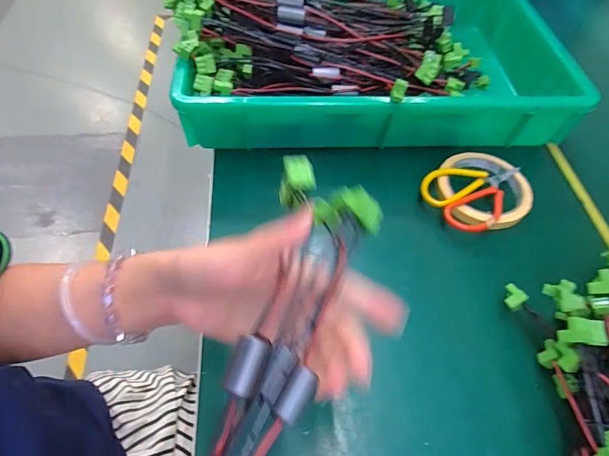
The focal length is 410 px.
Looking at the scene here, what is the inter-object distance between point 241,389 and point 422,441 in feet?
0.552

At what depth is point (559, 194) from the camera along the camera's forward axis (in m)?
0.449

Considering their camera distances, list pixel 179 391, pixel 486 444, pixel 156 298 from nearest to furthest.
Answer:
1. pixel 156 298
2. pixel 486 444
3. pixel 179 391

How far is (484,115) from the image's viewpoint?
0.417 metres

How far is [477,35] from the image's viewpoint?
64.4 cm

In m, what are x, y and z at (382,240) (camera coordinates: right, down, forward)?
(0.077, 0.012, 0.402)

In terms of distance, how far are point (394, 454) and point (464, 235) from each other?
0.726 feet

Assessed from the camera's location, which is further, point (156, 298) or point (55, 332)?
point (55, 332)

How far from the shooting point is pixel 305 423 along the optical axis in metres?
0.293

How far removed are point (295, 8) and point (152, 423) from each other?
45.7 cm

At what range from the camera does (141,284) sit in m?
0.260

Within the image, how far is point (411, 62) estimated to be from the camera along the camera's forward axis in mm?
442

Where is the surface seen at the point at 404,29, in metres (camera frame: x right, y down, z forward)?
(0.112, -0.222, 0.452)

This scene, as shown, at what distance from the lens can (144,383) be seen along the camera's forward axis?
471mm

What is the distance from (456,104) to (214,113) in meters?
0.237

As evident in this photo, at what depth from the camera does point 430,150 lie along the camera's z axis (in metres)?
0.463

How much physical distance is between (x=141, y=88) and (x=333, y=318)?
1.979m

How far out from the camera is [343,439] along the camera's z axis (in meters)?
0.289

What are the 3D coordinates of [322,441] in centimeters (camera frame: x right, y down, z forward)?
(1.3, 15.2, 28.8)

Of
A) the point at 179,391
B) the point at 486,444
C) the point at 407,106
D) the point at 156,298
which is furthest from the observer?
the point at 179,391

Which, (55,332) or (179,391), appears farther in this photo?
(179,391)

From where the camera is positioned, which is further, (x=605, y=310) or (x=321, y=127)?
(x=321, y=127)

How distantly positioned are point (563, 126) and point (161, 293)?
44.8 cm
